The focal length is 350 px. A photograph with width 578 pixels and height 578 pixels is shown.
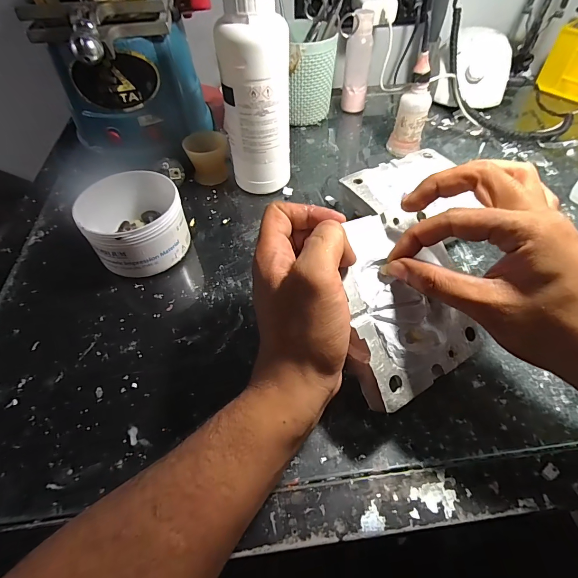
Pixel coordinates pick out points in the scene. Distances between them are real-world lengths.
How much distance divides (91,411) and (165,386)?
56 mm

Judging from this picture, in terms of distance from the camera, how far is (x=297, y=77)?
0.455m

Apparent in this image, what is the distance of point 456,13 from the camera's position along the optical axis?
493 millimetres

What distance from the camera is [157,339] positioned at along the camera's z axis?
0.973ft

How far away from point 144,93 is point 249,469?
1.293ft

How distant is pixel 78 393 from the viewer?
0.270 meters

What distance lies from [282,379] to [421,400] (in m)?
0.134

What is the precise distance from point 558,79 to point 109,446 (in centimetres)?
78.2

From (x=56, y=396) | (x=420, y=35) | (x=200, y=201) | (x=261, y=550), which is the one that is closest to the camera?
(x=261, y=550)

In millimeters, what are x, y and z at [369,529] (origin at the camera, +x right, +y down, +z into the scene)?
(50, 150, 215)

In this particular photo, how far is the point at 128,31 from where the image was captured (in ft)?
1.114

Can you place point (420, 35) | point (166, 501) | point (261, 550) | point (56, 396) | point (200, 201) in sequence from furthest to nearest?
point (420, 35) > point (200, 201) > point (56, 396) > point (261, 550) > point (166, 501)

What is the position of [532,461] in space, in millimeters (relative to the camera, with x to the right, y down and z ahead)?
(168, 119, 238)

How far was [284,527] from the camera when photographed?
8.51 inches

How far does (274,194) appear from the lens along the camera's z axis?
41.8cm

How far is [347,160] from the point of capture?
2.038 ft

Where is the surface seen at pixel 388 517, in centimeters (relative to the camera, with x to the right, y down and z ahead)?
(6.3, 14.5, 21.9)

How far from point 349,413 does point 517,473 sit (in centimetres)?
11.7

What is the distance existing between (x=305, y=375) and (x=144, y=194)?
10.65 inches

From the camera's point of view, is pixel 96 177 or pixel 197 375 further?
pixel 96 177

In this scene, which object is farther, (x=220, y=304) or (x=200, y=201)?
(x=200, y=201)

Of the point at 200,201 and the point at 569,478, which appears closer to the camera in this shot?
the point at 569,478

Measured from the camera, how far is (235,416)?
0.183 meters
